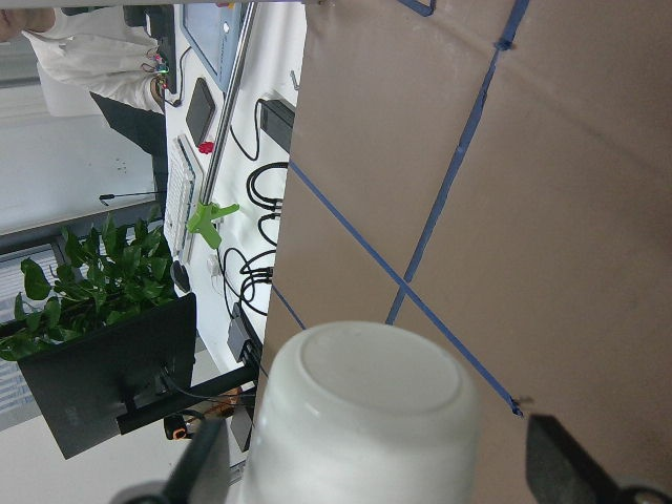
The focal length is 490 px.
The camera sees point (258, 137) at a depth of 83.2 centimetres.
The camera sees point (405, 347) at a depth of 13.8 centimetres.
The camera sees point (358, 419) at a depth of 11.6 centimetres.
The camera sees point (252, 389) at a depth of 116.1 centimetres.
The camera sees point (441, 184) at a depth of 42.8 centimetres.
The camera sees point (303, 375) at a depth of 12.7 centimetres.
The depth of point (277, 143) is 73.8 centimetres.
The segment joining point (258, 137) and point (358, 419) has a length of 76.6 centimetres.
